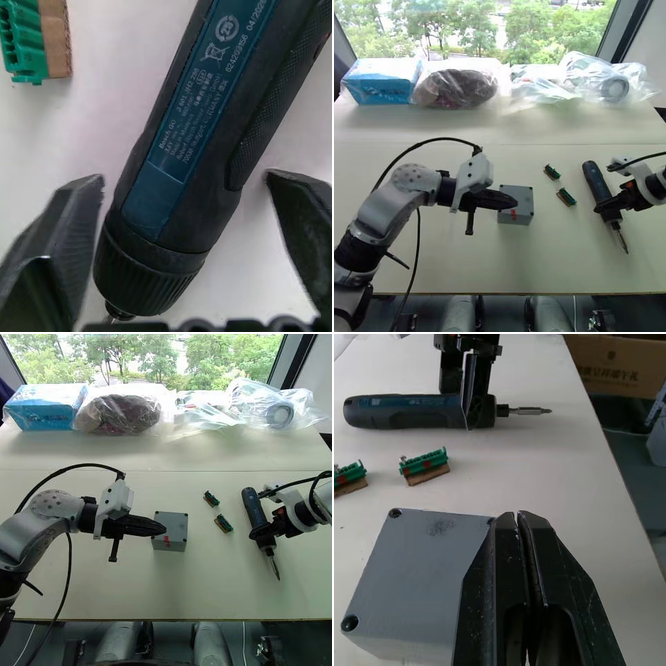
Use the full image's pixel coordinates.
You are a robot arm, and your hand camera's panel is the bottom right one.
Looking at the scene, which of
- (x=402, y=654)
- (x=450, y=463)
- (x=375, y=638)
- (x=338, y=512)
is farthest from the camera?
(x=450, y=463)

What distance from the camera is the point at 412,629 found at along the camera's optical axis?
0.419ft

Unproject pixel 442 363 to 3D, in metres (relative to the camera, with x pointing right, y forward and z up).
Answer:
(-0.065, 0.305, 0.154)

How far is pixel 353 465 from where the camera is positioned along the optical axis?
253 millimetres

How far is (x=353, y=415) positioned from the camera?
29.5 centimetres

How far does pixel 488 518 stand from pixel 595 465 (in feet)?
0.56

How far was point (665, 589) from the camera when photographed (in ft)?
0.69

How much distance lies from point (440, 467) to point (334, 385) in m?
0.24

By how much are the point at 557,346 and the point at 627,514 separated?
386 mm

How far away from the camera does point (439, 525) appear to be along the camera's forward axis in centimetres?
16.7

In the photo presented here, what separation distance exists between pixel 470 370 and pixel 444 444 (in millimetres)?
83

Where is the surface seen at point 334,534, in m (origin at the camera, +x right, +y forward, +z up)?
(-0.140, 0.223, -0.029)

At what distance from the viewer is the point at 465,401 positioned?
0.28 metres

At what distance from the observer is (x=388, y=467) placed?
27.5 cm

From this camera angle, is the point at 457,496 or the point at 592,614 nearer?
the point at 592,614

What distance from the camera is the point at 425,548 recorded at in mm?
156

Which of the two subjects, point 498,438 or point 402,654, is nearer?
point 402,654
